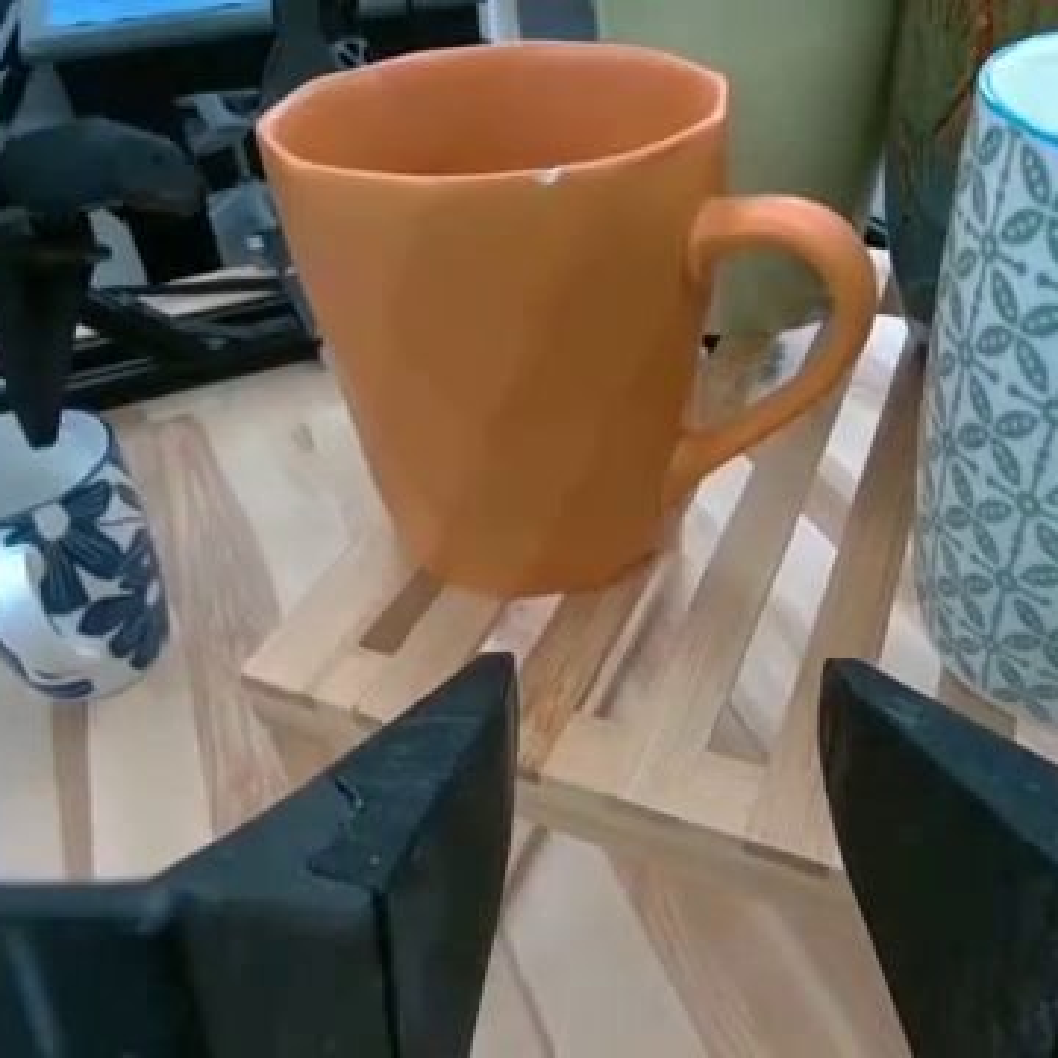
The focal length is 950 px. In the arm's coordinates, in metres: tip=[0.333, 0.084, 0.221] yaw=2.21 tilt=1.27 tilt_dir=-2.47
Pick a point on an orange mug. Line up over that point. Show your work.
Orange mug: at (509, 295)
Going straight down, the gripper lands: below the picture
Error right in the picture: about -0.023 m
Error up in the picture: about 0.082 m
Picture right, in the arm's axes = (cos(yaw), sin(yaw)) = (cos(2.21), sin(2.21)) = (-0.597, 0.803)
Picture up, in the arm's axes = (-sin(yaw), cos(yaw)) = (-0.803, -0.597)
Move = error right * picture right + error up * picture up = -0.023 * (-0.597, 0.803) + 0.082 * (-0.803, -0.597) = (-0.052, -0.067) m
Goal = tip + move = (0.333, 0.084) + (-0.052, -0.067) = (0.281, 0.017) m
Length of the move = sqrt((-0.052)^2 + (-0.067)^2) = 0.085 m
Lined up to begin with (within 0.02 m)? 0.085 >= 0.02, so no
